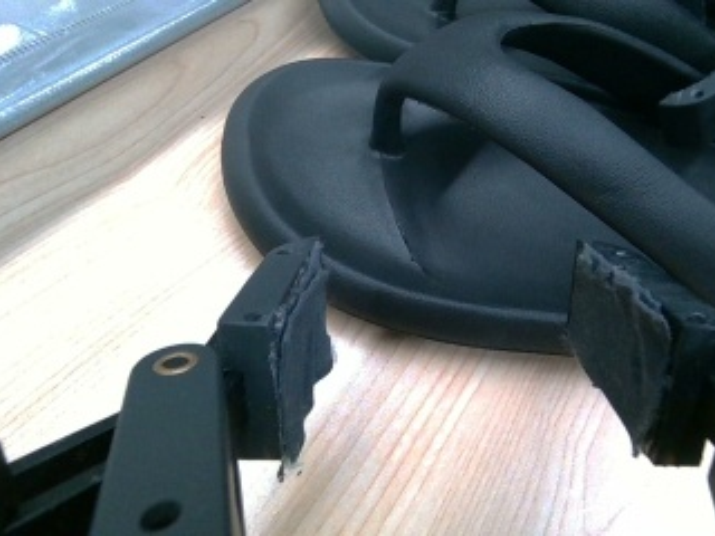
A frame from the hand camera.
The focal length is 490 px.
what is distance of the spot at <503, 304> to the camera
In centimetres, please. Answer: 15.3 centimetres.
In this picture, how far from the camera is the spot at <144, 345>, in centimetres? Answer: 15.2 centimetres.
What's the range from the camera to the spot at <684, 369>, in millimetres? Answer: 69 millimetres.
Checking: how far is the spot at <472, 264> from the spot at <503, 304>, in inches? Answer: 0.7 inches.
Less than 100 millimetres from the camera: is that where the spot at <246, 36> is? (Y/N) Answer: N.
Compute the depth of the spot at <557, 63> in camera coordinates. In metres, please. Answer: 0.179 metres.
